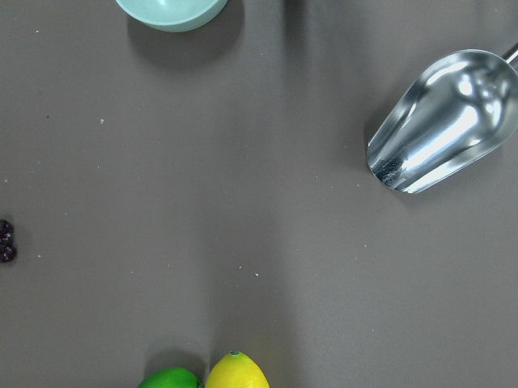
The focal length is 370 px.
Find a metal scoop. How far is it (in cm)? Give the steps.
Location: (457, 113)
Edges: (423, 73), (475, 159)
Span in pixels = √((475 − 423)² + (159 − 73)²) = 100 px
Real span ≈ 9.7 cm
Distance from the camera = focal length × real span / span in pixels = 370 × 9.7 / 100 = 35.9 cm
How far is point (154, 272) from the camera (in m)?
0.418
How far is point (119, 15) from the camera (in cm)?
43.2
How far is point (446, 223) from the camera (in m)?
0.382
